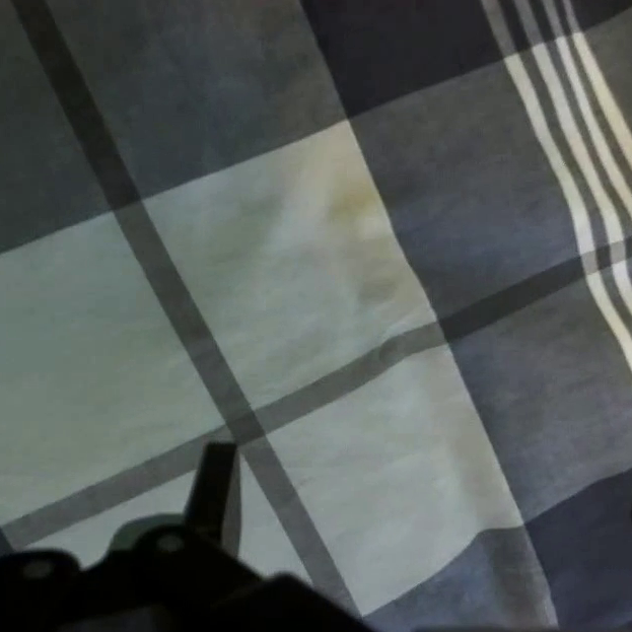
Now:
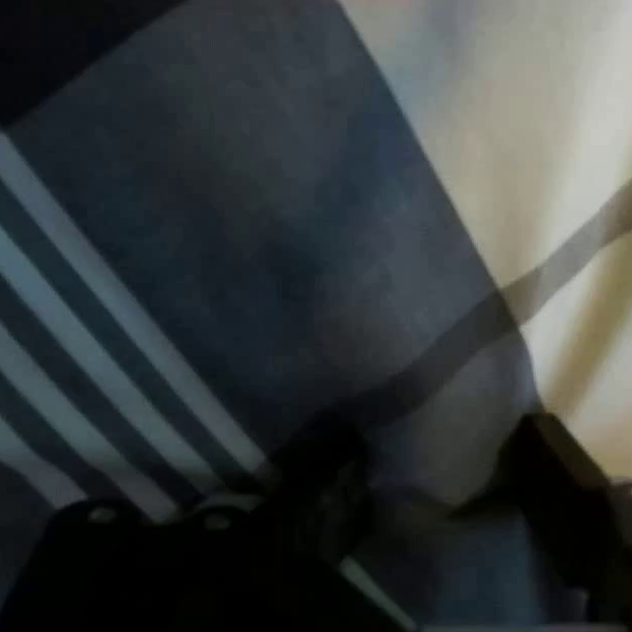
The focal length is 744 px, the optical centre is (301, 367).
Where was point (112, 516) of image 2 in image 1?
on the gripper
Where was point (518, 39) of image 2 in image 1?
[14, 403]
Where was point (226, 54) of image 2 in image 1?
out of view
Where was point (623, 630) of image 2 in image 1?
on the gripper
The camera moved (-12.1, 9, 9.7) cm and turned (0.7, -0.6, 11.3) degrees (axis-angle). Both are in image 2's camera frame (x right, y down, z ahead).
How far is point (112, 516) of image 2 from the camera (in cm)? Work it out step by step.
Same point in image 1: it moves with the camera, so can't triangulate
Estimated depth ≈ 11.8 cm
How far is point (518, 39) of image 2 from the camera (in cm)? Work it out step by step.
Same point in image 1: (14, 403)
Lens distortion: small
Corrected for the turn = (14, 403) rotated by (-0.7, 0.6, -11.3) degrees = (36, 467)
Parallax in x = 36 - 518 = -482 px
Pixels from centre = 36 - 301 = -265 px
Depth = (focal length × move right - pixels from centre × move ahead) / parallax = (744 × (-12.1) - (-265) × 9.7) / (-482) = (-9002.4 - (-2570.5)) / (-482) = -6431.9 / (-482) = 13.3 cm
